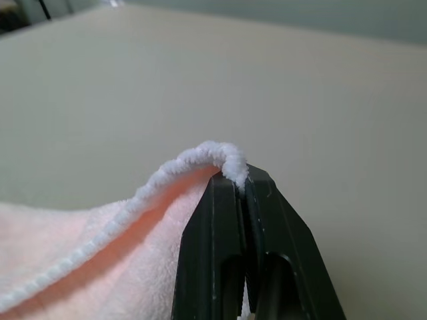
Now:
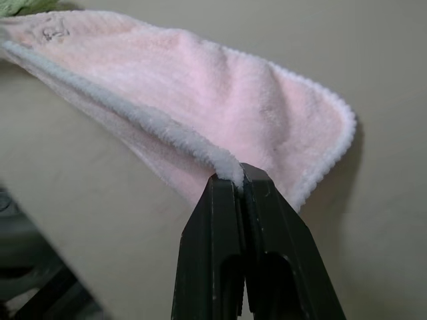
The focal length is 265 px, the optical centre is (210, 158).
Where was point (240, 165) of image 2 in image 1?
moved
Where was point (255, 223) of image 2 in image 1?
on the gripper
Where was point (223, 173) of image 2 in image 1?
moved
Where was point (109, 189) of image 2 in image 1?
out of view
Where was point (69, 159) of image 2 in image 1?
out of view
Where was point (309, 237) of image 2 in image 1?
on the gripper
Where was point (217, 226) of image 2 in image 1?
on the gripper
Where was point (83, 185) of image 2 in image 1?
out of view
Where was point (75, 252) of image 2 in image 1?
out of view
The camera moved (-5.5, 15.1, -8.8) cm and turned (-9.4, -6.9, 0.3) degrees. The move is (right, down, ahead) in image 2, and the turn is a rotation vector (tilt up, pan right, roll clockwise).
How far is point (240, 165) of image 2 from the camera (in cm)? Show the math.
In image 1: it moved, so can't triangulate
Estimated depth ≈ 8.6 cm
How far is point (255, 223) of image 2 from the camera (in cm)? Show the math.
In image 1: it moves with the camera, so can't triangulate
Estimated depth ≈ 6.4 cm
